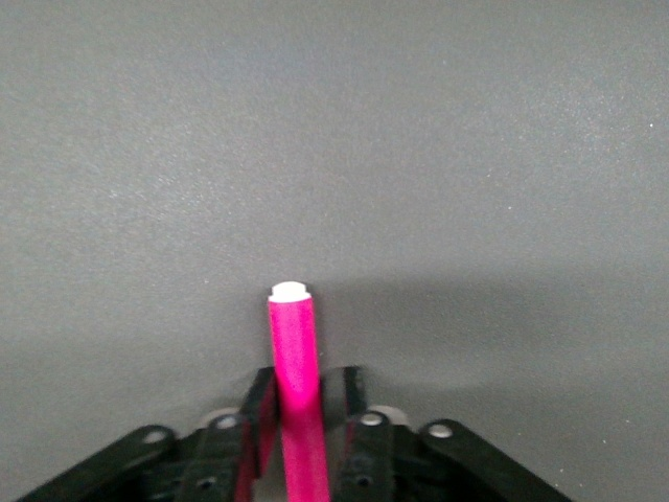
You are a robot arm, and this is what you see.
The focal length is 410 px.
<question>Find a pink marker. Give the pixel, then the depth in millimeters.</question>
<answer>(296, 365), 143 mm</answer>
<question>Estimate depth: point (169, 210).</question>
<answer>152 mm.</answer>
